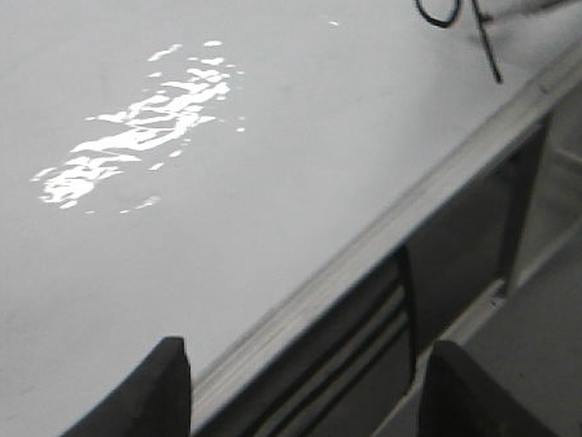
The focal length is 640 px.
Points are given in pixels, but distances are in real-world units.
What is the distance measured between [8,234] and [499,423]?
207 mm

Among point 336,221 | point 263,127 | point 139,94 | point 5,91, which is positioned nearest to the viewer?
point 5,91

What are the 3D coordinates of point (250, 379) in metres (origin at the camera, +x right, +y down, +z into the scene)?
(-0.018, 0.073, 0.292)

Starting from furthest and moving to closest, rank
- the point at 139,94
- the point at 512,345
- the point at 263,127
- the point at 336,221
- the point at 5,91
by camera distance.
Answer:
the point at 512,345, the point at 336,221, the point at 263,127, the point at 139,94, the point at 5,91

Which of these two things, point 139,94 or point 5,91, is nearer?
point 5,91

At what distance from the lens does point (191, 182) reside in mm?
274

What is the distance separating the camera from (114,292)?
26.3 cm

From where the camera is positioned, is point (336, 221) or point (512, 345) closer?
point (336, 221)

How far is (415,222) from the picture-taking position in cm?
32.0

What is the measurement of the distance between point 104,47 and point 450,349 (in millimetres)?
198

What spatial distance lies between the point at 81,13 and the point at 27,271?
101mm

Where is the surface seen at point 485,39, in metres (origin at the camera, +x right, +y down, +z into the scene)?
(0.101, -0.093, 0.329)

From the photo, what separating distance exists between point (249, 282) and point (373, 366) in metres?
0.250

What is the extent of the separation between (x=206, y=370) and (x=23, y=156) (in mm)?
118

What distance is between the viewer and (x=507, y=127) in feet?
1.109

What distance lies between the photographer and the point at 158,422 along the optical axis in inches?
3.58

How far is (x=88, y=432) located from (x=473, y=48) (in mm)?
297

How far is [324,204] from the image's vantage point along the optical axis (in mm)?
302

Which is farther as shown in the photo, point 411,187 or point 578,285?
point 578,285

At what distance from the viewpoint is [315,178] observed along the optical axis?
0.980 feet

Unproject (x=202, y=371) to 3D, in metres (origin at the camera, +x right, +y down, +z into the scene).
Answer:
(-0.039, 0.067, 0.285)

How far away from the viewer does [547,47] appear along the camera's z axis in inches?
13.68

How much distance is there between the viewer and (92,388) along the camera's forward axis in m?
0.263
